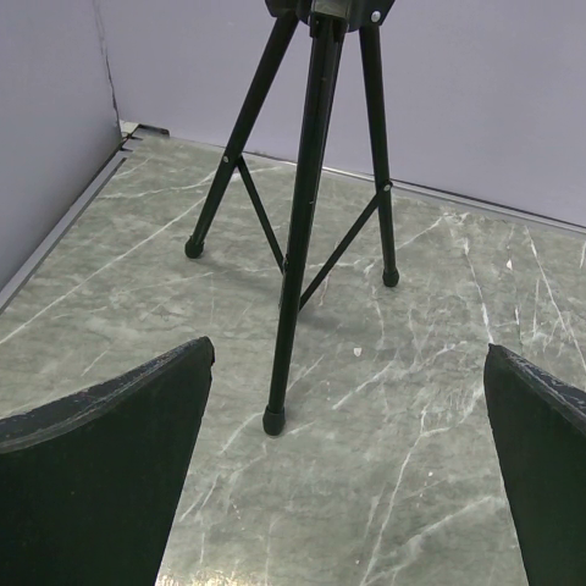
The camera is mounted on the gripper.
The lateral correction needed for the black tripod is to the left.
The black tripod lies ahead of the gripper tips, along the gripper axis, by 19 cm.
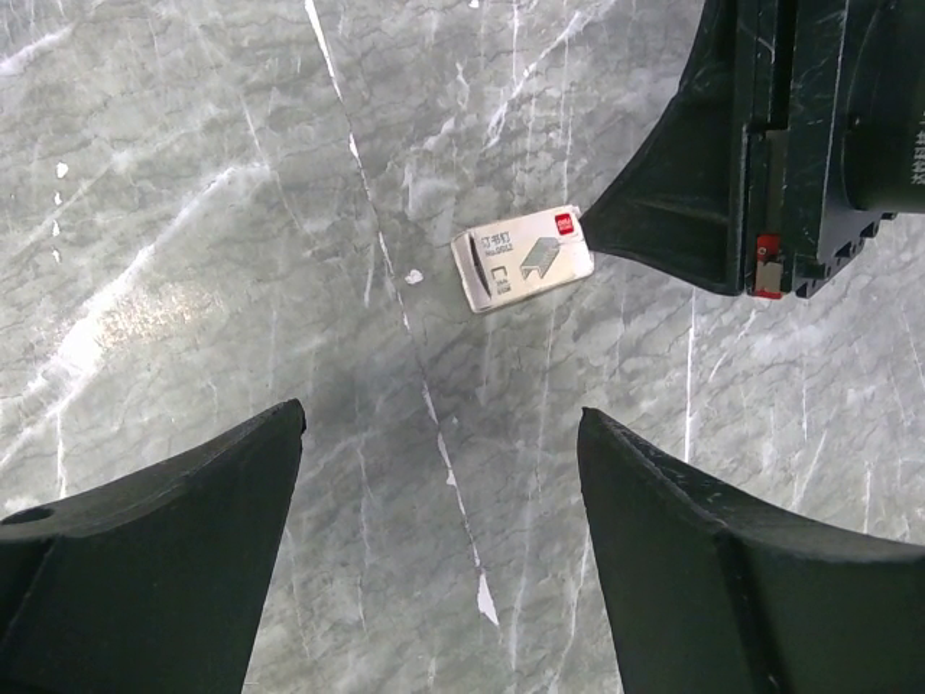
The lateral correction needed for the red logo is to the right.
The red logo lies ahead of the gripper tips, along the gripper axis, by 11 cm.
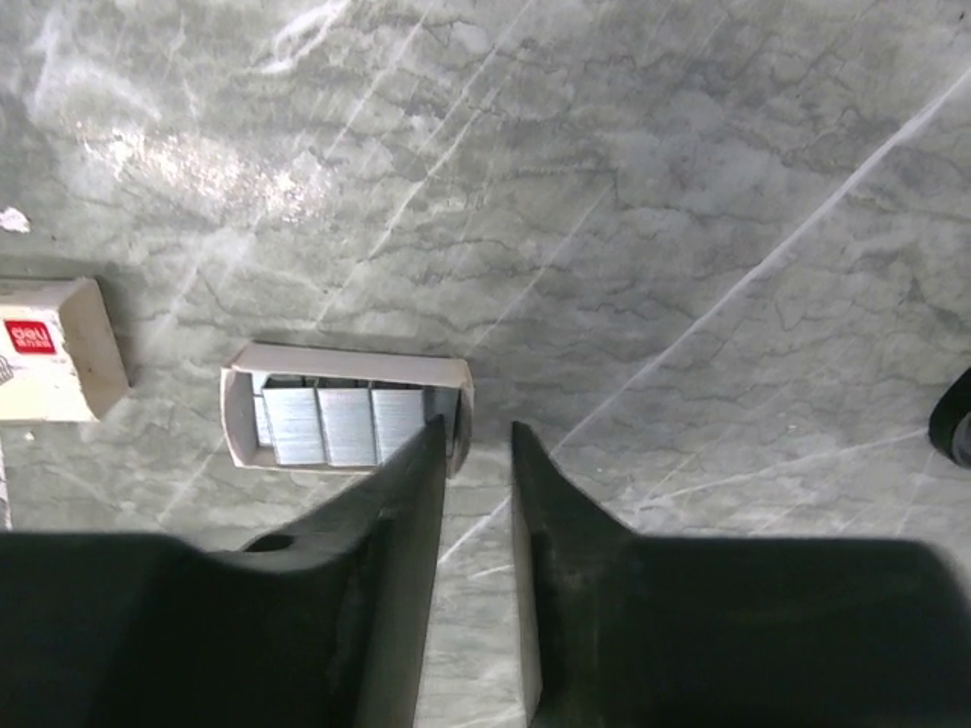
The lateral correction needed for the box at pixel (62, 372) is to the left.
